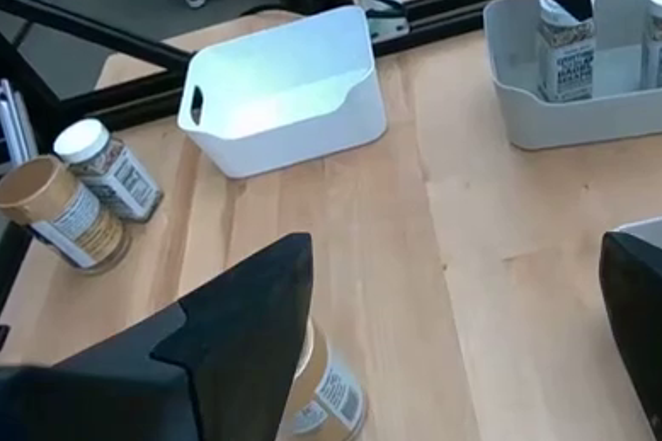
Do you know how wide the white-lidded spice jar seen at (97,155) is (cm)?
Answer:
Maybe 4.8 centimetres.
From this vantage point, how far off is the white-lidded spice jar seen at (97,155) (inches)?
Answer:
That's 19.6 inches.
